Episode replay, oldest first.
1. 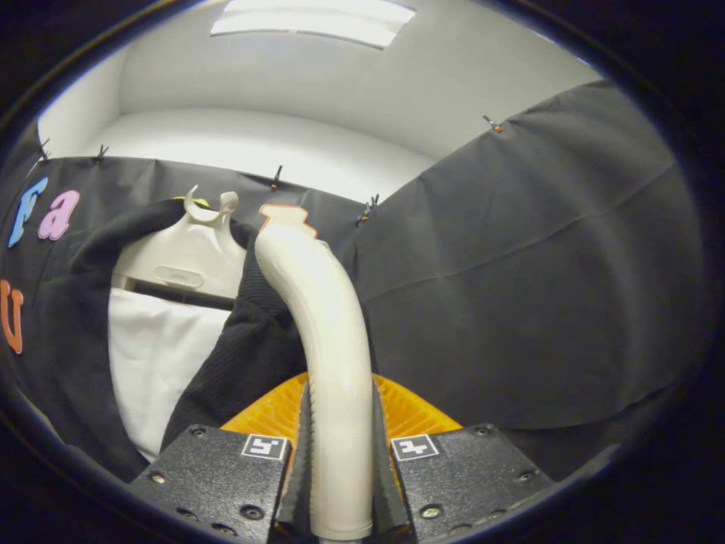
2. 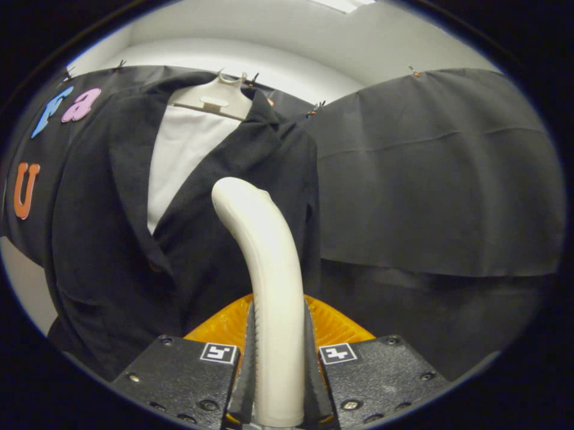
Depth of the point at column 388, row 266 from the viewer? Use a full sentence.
Measured from the camera, the point at column 388, row 266 is 41.2cm away.
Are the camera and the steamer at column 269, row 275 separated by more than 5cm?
Yes
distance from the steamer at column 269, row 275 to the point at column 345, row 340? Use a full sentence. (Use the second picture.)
Going straight from the steamer at column 269, row 275 to the point at column 345, row 340 covers 6.2cm.
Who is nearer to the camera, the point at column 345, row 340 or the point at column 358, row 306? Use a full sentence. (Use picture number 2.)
Of the point at column 345, row 340 and the point at column 358, row 306, the one in front from the camera's view is the point at column 345, row 340.
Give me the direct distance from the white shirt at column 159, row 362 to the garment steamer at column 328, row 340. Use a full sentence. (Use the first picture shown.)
The vector from the white shirt at column 159, row 362 to the garment steamer at column 328, row 340 has a length of 14.5cm.
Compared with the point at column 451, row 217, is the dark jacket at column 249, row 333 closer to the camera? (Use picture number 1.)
Yes
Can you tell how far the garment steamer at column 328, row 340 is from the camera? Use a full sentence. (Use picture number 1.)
The camera's distance to the garment steamer at column 328, row 340 comes out to 10.7cm.
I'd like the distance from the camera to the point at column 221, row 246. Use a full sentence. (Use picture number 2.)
Relative to the camera, the point at column 221, row 246 sits at a depth of 20.2cm.
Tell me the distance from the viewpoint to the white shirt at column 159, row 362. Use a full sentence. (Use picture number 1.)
Measured from the camera, the white shirt at column 159, row 362 is 12.3cm away.
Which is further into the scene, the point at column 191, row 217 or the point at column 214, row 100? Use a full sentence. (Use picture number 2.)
From the camera's viewpoint, the farther of the point at column 191, row 217 and the point at column 214, row 100 is the point at column 214, row 100.
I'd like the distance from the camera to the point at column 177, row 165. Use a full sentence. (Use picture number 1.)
The image puts the point at column 177, row 165 at a depth of 59.4cm.
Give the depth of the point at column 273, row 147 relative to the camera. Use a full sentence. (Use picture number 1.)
From the lens, the point at column 273, row 147 is about 122.2cm away.
